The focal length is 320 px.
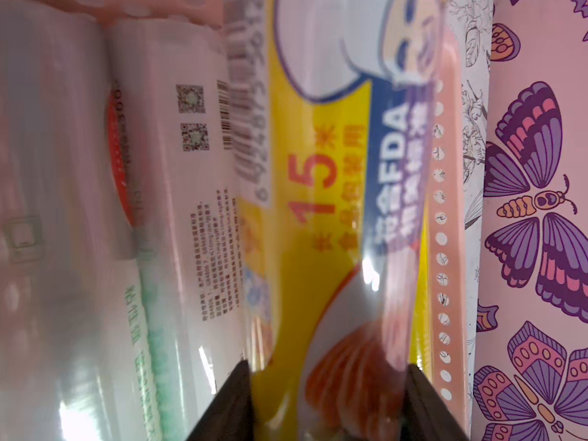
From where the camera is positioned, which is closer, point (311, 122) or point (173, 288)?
point (311, 122)

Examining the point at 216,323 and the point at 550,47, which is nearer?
the point at 216,323

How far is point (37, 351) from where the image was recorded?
0.358 feet

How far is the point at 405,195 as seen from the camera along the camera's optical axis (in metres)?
0.058

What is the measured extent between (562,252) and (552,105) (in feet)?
0.638

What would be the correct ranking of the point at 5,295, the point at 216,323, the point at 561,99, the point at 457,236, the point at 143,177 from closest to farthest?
1. the point at 5,295
2. the point at 143,177
3. the point at 216,323
4. the point at 457,236
5. the point at 561,99

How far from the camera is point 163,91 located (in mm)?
121

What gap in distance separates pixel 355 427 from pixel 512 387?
548 millimetres

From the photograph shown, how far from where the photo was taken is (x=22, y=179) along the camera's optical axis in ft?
0.343

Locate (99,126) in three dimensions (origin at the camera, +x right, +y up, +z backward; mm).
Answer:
(-65, 30, -114)

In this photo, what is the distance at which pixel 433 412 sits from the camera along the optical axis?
0.242ft

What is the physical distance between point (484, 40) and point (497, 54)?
0.081 meters

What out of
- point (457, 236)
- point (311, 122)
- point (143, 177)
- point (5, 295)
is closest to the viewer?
point (311, 122)

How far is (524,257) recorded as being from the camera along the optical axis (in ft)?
1.463

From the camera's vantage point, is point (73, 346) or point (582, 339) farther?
point (582, 339)

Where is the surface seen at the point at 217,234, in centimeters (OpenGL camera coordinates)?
(-3.2, -0.5, -14.1)

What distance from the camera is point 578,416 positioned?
407mm

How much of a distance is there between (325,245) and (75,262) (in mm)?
95

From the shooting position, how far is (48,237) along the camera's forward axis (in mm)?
111

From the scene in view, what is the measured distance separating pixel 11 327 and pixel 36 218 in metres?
0.030

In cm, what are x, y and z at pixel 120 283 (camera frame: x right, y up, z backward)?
(-5.9, -2.0, -12.0)

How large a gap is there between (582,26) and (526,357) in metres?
0.441

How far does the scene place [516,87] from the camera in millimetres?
438
